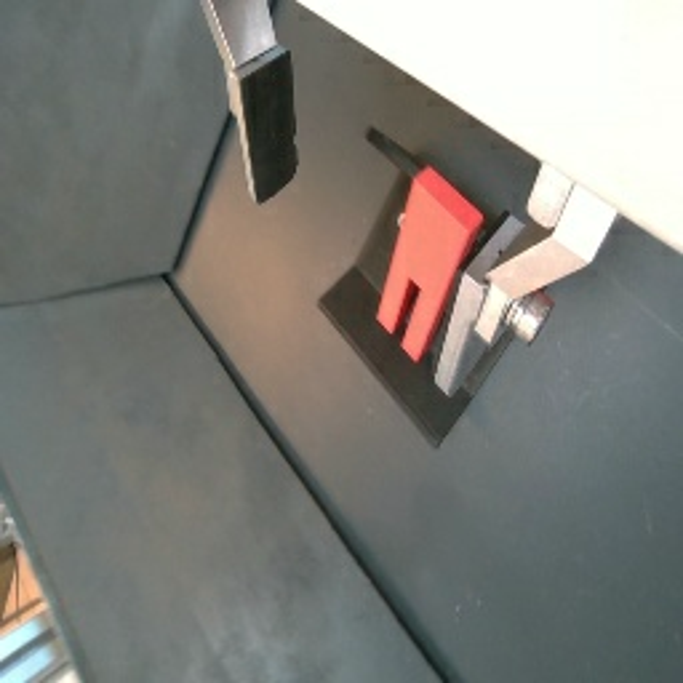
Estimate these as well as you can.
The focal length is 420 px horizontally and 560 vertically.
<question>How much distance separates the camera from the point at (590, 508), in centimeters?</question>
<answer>Somewhere near 27.2 cm.</answer>
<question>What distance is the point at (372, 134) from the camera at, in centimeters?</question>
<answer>24.9 cm or so.</answer>
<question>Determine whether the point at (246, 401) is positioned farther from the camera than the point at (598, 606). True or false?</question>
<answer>true</answer>
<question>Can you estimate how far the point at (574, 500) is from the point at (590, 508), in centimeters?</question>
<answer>Straight line: 1.0 cm.</answer>
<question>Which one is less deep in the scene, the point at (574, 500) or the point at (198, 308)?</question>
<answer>The point at (574, 500) is closer to the camera.</answer>
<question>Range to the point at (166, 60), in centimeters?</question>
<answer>36.2 cm from the camera.</answer>
